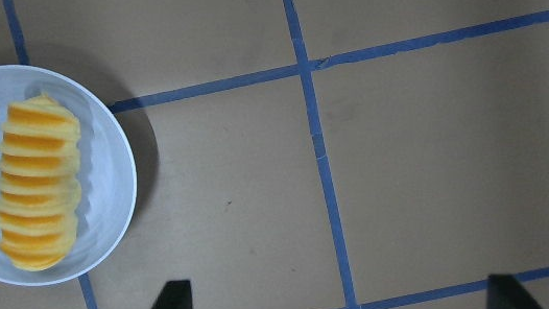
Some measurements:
<question>How far should the end effector advance along its axis to be level with the bread located at [37, 188], in centimetres?</question>
<answer>24.6</answer>
<question>The bread located at [37, 188]: left or right of the hand?</question>
<answer>left</answer>
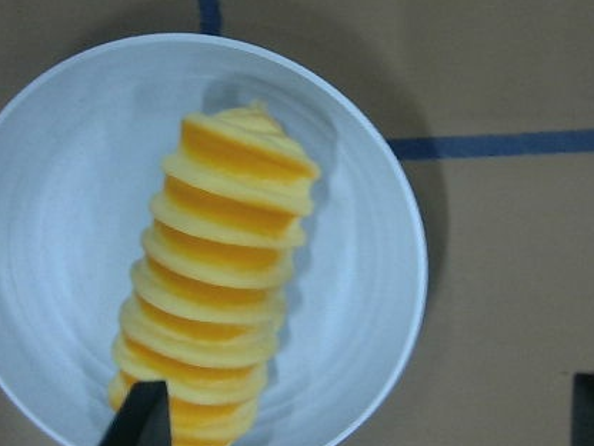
<question>How far should the end effector advance along its axis to be level with the bread located at [216, 262], in centimetres?</question>
<answer>9.4</answer>
<question>The bread located at [216, 262]: left or right of the hand?</question>
<answer>left</answer>
